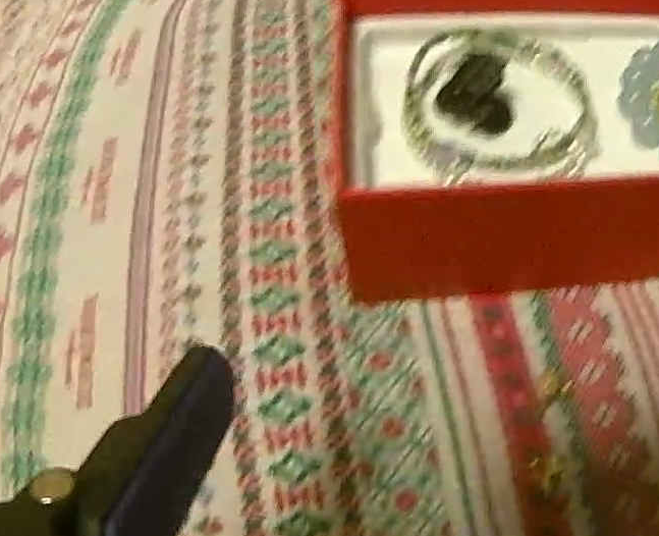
Tell me if the surface at (227, 88) is beyond 100 millimetres from the camera. -> Yes.
the depth at the surface at (149, 524)? No need to be exact. Don't use digits. -> Seventy-nine millimetres.
How far is the surface at (394, 410) to the surface at (382, 327)? No need to be exact. Don't use digits. -> Twenty-eight millimetres.
How far from the camera would you say the surface at (339, 257) is? No need to be exact. Don't use digits. -> Two hundred eleven millimetres.
